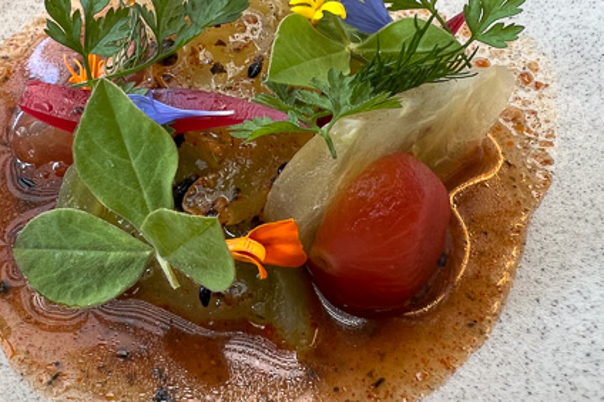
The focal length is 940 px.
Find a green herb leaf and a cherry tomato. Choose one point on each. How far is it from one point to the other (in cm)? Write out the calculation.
Green herb leaf: at (124, 156), depth ~ 14.8 cm
Cherry tomato: at (382, 237), depth ~ 15.3 cm
Difference across the image ~ 4.3 cm
Depth difference = 15.3 - 14.8 = 0.5 cm
Straight-line distance = sqrt(difference across the image**2 + depth difference**2) = sqrt(4.3**2 + 0.5**2) = 4.3 cm
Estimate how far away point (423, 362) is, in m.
0.161
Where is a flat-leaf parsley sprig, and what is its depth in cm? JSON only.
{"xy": [382, 49], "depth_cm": 15.8}
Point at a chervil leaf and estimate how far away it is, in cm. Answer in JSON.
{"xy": [190, 10], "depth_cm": 15.9}
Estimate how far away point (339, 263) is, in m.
0.158
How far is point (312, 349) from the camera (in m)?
0.165
